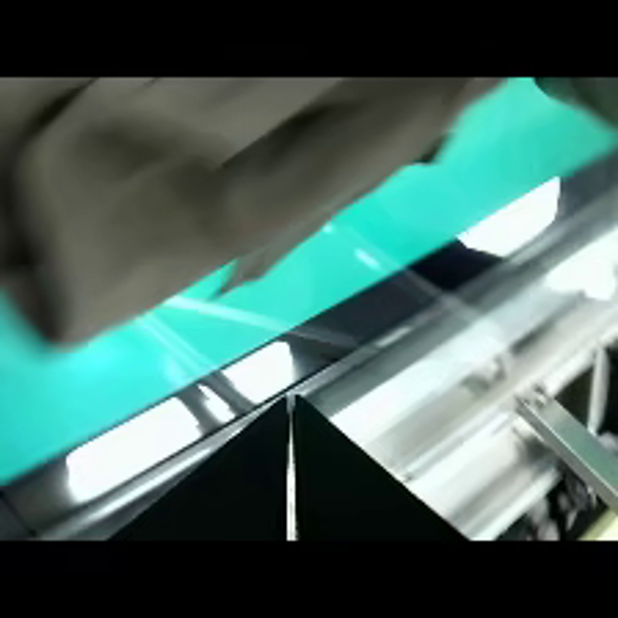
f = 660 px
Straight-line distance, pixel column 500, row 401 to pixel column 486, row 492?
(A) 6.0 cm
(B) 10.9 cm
(B)
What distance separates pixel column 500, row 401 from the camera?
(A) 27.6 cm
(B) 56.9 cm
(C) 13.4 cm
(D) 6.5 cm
(B)
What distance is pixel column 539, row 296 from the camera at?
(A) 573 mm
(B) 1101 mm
(A)
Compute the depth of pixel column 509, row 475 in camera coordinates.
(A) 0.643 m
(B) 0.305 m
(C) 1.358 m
(A)
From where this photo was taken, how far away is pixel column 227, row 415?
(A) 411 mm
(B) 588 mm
(A)
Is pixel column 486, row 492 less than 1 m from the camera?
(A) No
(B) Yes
(B)
